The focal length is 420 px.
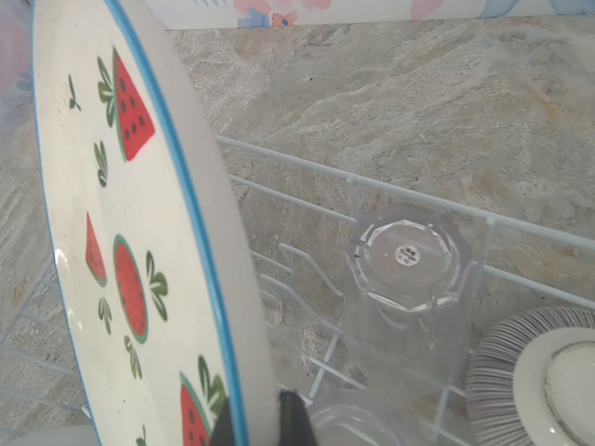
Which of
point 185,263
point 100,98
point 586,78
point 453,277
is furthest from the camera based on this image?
point 586,78

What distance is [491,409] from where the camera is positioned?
24.5 cm

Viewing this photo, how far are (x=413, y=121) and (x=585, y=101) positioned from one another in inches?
5.35

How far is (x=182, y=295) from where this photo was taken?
128 millimetres

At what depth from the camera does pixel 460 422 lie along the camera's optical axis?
0.302m

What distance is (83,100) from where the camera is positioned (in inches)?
6.16

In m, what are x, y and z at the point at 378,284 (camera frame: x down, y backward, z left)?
(0.030, -0.238, -0.042)

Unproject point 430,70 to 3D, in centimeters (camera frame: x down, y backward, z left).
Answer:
(-14.5, -42.2, -13.1)

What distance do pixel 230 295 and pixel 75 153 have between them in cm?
14.7

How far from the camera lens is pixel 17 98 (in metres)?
0.652

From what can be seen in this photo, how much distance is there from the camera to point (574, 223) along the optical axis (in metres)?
0.332

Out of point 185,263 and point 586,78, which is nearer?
point 185,263

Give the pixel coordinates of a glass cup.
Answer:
(404, 272)

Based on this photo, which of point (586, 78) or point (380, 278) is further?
point (586, 78)

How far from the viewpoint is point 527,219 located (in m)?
0.343

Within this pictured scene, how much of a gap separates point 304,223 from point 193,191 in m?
0.326

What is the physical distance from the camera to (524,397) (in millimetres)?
233
